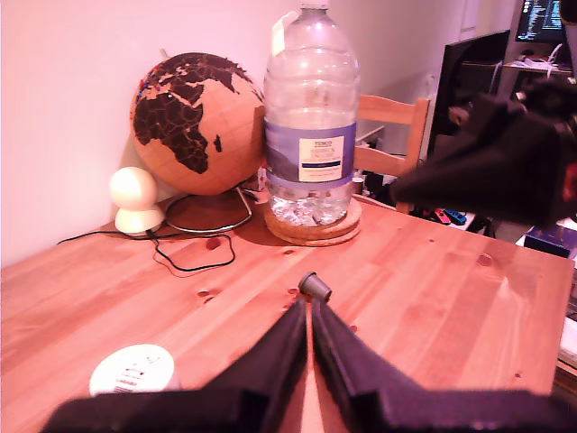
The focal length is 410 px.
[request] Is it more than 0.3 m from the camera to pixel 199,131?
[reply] Yes
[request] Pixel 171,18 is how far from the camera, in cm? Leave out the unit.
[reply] 71.6
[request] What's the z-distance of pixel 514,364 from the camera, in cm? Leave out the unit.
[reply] 47.4
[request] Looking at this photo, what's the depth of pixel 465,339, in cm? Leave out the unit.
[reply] 50.9
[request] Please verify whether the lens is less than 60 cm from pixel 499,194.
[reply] Yes
